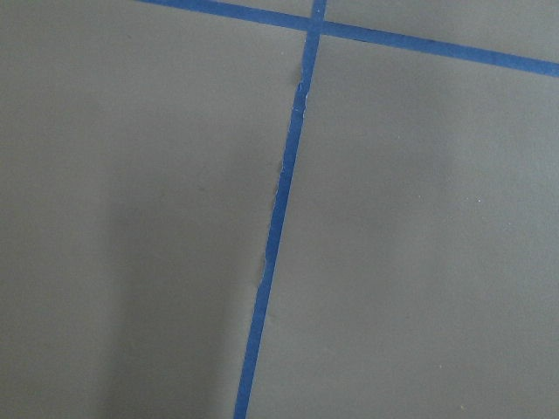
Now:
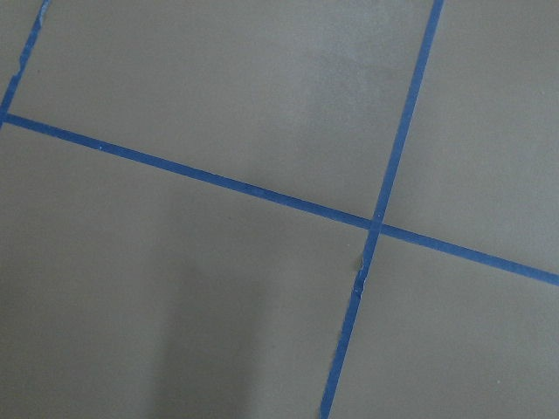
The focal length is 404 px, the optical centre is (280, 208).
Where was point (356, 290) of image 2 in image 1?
[297, 109]
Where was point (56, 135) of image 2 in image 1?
out of view
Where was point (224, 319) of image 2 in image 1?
[139, 163]
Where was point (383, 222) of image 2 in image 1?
[324, 18]
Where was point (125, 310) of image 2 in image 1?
[17, 164]
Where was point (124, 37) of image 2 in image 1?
out of view
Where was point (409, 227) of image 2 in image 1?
[358, 22]
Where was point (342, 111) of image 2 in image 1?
out of view
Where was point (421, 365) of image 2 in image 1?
[383, 191]
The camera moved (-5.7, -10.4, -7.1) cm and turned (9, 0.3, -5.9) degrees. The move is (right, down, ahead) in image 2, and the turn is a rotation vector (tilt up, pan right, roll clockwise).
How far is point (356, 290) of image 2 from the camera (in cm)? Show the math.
In image 1: (297, 109)
Lens distortion: small
With the camera's turn undone = (297, 109) rotated by (-9, -0.3, 5.9) degrees = (301, 176)
Disparity in y = 176 - 290 = -114 px
Pixels from centre = 176 - 208 = -32 px
Depth = (focal length * move down - pixels from centre * move ahead) / disparity = (404 * (-10.4) - (-32) * (-7.1)) / (-114) = (-4201.6 - 227.2) / (-114) = -4428.8 / (-114) = 38.8 cm
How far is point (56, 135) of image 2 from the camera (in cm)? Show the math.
In image 1: out of view, so can't triangulate
Depth by eye ≈ 41.4 cm
